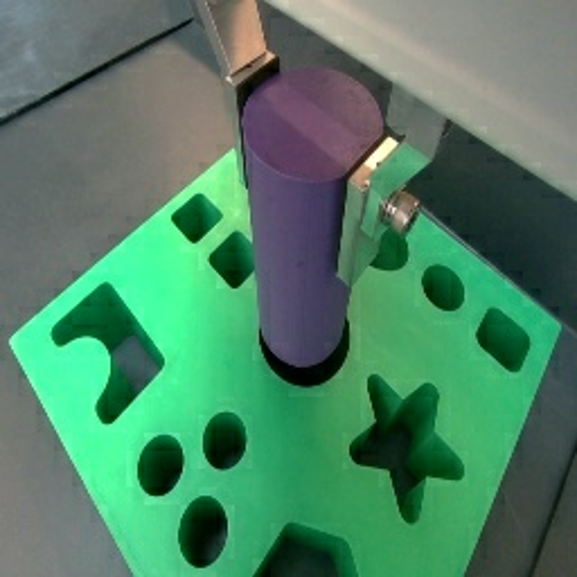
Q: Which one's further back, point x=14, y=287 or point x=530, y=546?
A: Point x=14, y=287 is further away.
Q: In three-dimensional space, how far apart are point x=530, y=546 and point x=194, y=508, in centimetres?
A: Just about 19.1 cm.
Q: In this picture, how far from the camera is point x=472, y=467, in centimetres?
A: I'd say 17.2 cm.
